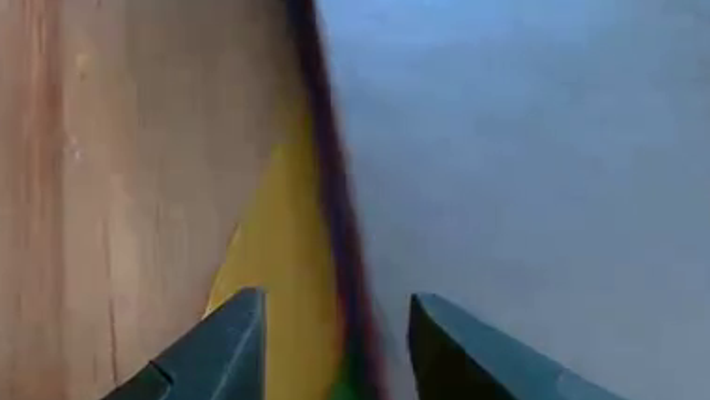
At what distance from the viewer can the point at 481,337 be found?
0.087 m

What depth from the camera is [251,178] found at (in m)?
0.141

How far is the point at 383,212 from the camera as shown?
15.3 cm

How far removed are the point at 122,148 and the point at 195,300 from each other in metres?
0.038

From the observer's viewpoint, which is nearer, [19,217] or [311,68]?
[19,217]

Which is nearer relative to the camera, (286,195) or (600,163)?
(286,195)

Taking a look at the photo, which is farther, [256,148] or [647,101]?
[647,101]

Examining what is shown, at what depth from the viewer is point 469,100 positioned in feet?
0.582

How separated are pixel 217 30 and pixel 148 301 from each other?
7.1 cm

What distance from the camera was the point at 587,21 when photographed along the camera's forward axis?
8.26 inches

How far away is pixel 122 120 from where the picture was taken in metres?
0.132

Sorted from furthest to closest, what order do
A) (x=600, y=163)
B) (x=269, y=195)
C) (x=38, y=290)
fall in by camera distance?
(x=600, y=163) → (x=269, y=195) → (x=38, y=290)

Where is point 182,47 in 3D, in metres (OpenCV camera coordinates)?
(-0.043, -0.037, 0.145)

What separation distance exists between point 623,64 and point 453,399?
0.524 feet

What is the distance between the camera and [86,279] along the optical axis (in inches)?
4.62

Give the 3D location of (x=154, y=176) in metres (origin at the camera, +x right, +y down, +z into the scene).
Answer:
(-0.045, -0.005, 0.131)

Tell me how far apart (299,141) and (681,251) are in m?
0.120

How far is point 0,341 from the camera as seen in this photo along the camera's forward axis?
0.350 feet

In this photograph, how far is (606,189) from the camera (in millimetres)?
186

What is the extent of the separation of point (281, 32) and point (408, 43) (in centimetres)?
3.8

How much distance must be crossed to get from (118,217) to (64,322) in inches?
0.95

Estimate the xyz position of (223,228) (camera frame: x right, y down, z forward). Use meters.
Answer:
(-0.030, 0.007, 0.134)

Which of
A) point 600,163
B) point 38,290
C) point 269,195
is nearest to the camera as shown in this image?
point 38,290
